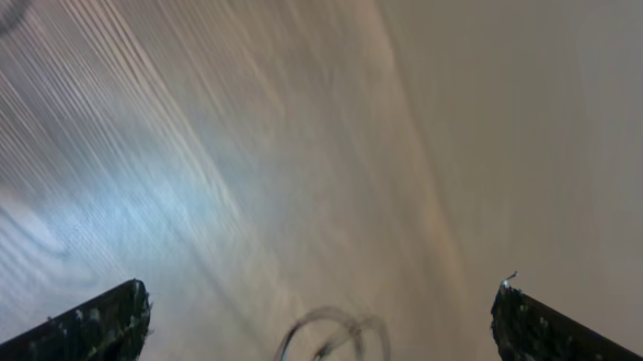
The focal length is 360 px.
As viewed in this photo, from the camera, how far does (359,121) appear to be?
56.7 cm

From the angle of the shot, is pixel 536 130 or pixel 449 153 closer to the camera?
pixel 536 130

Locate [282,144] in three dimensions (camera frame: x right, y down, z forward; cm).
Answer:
(-5.2, -4.8, 47.6)

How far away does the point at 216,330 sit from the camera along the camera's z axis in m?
0.431

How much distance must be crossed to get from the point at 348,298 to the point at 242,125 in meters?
0.324

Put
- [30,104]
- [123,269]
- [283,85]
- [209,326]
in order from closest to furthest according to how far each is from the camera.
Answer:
[30,104], [123,269], [209,326], [283,85]

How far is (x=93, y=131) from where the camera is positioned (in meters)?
0.339

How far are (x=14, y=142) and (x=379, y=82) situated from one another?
0.477m

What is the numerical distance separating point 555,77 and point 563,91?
0.023m

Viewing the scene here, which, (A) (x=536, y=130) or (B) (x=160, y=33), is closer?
(B) (x=160, y=33)

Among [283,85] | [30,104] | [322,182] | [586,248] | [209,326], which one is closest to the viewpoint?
[30,104]

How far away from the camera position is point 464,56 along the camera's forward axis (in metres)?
0.537

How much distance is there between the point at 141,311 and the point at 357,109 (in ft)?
1.644

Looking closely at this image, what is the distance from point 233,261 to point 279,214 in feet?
0.279

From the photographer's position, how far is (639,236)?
52.3 centimetres

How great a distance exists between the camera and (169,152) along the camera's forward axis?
1.259 ft

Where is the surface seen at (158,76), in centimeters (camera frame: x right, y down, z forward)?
(-17.1, -11.0, 37.2)

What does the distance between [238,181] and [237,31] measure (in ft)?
0.592

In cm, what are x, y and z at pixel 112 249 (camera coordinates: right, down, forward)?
(-20.8, 6.9, 35.5)

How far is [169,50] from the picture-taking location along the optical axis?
0.377m

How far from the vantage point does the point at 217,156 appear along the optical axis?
0.419 metres

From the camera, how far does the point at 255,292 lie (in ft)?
1.521

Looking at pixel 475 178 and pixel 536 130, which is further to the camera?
pixel 475 178
